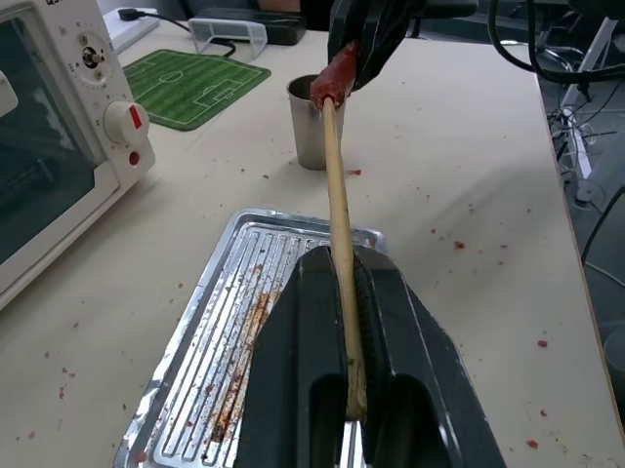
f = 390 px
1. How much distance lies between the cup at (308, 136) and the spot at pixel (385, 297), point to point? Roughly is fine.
Somewhere around 334 millimeters.
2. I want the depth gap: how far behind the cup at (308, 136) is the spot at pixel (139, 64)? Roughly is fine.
240 millimeters farther.
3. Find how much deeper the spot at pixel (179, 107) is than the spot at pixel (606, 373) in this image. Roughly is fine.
Approximately 270 millimeters.
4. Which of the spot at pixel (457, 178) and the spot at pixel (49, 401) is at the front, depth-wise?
It looks like the spot at pixel (49, 401) is nearer.
